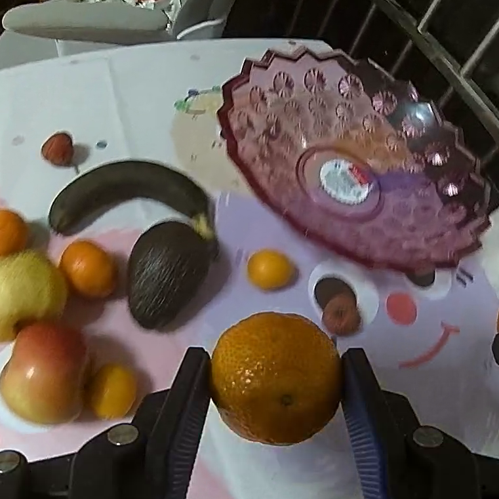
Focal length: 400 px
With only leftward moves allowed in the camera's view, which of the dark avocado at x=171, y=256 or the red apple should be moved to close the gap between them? The dark avocado
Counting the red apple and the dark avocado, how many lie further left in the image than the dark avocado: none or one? One
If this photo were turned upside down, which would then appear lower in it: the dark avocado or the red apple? The dark avocado
